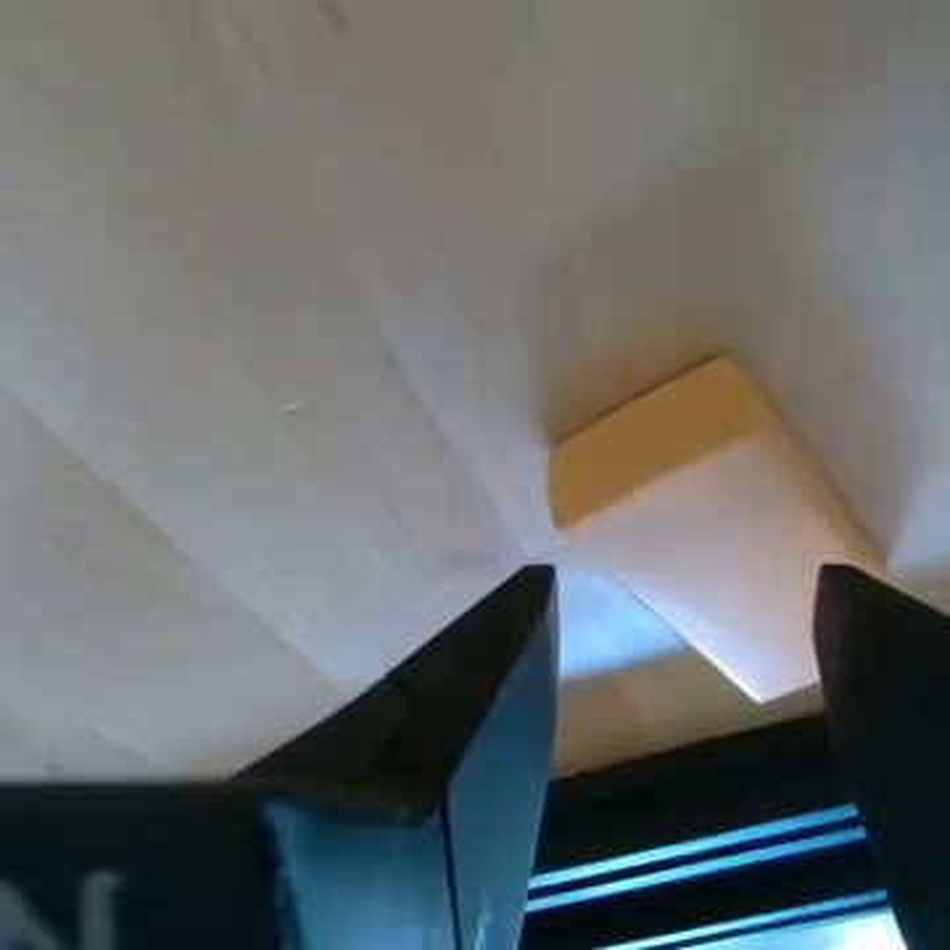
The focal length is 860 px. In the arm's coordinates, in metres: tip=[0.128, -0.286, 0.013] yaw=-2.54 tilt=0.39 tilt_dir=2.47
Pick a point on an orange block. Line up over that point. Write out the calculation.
Orange block: pixel (676, 502)
Where the gripper would land: (654, 570)
Gap right in the picture ≈ 0.003 m
Gap up in the picture ≈ 0.011 m
Picture right, in the arm's axes = (cos(yaw), sin(yaw)) = (cos(-2.54), sin(-2.54)) = (-0.824, -0.566)
Picture up, in the arm's axes = (-sin(yaw), cos(yaw)) = (0.566, -0.824)
Move = gap right * picture right + gap up * picture up = 0.003 * (-0.824, -0.566) + 0.011 * (0.566, -0.824) = (0.004, -0.011) m
New position = tip + move = (0.128, -0.286) + (0.004, -0.011) = (0.132, -0.297) m
Distance to move = sqrt(0.004^2 + (-0.011)^2) = 0.012 m
Lined up before the move (within 0.02 m)? 0.012 < 0.02, so yes
